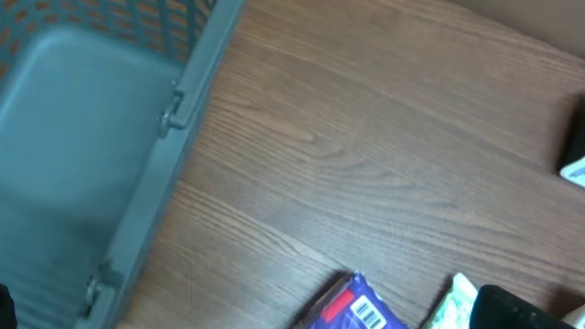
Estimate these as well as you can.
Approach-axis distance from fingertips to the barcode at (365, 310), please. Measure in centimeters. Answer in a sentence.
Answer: Only counting the approach direction, the barcode at (365, 310) is forward of the fingertip plane by 24.4 cm.
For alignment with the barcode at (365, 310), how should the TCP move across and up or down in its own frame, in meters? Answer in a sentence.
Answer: In the gripper frame, pointing the fingers straight at the barcode at (365, 310) calls for a shift of 0.127 m right and 0.248 m down.
